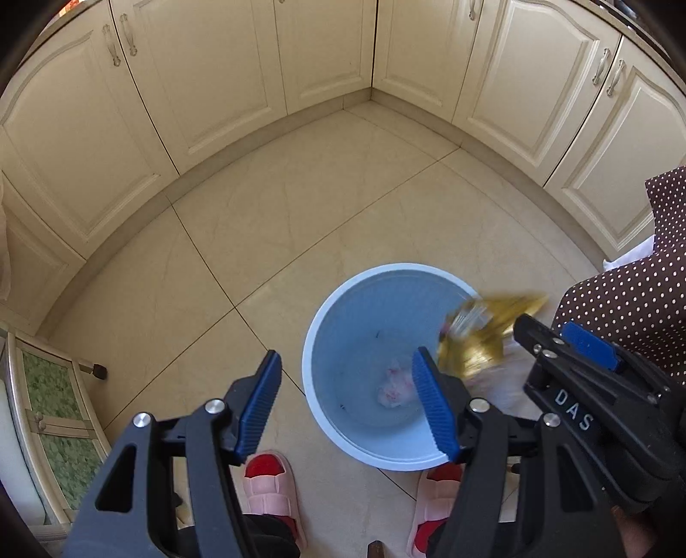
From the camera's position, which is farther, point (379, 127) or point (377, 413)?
point (379, 127)

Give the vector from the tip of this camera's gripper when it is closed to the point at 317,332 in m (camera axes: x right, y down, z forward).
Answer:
(-0.030, 0.015, 0.152)

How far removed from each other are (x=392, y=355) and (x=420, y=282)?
185 millimetres

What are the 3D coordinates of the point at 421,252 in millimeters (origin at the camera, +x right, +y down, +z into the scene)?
(185, -84, 620)

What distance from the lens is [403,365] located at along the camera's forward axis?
0.456m

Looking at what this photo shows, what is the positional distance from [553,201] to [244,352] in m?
1.017

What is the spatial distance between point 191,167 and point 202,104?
207mm

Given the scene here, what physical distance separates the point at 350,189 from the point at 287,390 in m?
0.538

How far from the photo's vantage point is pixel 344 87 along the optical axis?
2.666 feet

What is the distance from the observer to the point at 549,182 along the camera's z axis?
24.42 inches

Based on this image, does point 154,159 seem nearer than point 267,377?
No

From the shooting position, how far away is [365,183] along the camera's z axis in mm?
713

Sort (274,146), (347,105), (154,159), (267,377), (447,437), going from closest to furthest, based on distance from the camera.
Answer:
(447,437) < (267,377) < (154,159) < (274,146) < (347,105)

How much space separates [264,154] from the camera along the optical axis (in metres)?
0.778

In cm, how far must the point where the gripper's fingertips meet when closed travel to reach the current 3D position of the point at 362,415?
35.9

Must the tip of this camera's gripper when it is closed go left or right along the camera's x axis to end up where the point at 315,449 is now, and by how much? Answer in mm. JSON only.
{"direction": "left", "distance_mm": 56}

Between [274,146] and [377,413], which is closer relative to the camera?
[377,413]

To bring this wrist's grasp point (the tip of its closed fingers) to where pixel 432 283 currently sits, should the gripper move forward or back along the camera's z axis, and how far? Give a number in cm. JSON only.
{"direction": "forward", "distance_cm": 20.6}

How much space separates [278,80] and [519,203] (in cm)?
88.6

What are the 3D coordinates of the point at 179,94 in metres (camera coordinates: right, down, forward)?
(-0.439, -0.510, 0.452)

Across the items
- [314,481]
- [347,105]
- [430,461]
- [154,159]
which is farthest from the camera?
[347,105]

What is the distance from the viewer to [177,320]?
21.20 inches

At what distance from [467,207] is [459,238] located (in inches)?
5.00

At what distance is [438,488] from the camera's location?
37.3cm

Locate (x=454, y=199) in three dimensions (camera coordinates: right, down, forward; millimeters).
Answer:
(322, -256, 700)

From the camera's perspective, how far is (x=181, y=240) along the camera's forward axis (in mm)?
634

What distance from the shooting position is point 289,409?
468 millimetres
